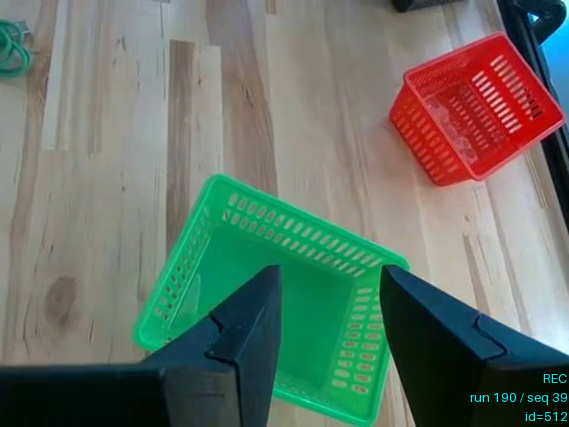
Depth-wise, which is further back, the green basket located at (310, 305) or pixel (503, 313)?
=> Pixel (503, 313)
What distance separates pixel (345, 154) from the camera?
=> ~13.8 in
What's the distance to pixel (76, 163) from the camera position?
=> ~11.1 in
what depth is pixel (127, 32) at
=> ~12.9 in
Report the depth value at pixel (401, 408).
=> ~11.6 in
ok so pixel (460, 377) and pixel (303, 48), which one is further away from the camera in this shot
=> Pixel (303, 48)
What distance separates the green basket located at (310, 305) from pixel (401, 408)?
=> ~4.2 in
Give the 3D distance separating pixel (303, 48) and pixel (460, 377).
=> ~14.5 in
